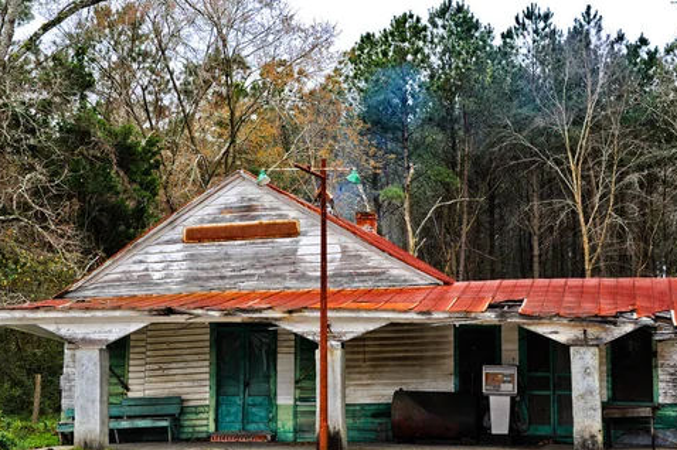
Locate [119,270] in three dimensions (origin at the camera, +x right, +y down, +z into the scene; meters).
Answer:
(-4.08, 0.86, 17.06)

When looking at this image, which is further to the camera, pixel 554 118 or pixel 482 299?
pixel 554 118

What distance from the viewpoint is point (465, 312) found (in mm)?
13050

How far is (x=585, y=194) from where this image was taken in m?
38.2

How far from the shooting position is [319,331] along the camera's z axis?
1378cm

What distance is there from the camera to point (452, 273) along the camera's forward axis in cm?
3911

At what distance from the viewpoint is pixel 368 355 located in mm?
15993

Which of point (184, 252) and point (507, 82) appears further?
point (507, 82)

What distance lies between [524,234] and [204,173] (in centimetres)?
1658

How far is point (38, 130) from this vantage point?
23369 mm

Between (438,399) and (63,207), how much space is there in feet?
42.5

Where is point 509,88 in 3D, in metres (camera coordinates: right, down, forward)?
(6.99, -5.59, 37.12)

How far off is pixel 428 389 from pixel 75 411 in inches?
229

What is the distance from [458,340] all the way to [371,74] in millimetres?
22407

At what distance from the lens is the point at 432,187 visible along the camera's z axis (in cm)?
3974

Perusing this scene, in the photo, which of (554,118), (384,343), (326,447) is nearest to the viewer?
(326,447)

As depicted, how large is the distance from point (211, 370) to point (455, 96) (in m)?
22.8

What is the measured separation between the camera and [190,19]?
30.3 meters

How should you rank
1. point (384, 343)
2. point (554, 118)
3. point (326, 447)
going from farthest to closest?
point (554, 118) > point (384, 343) > point (326, 447)

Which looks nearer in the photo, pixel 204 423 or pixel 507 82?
pixel 204 423

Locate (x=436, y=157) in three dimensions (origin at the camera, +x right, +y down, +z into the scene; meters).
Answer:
(4.09, -2.80, 37.76)

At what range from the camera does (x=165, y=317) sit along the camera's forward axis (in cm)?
1423

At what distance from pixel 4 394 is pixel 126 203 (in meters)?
6.09
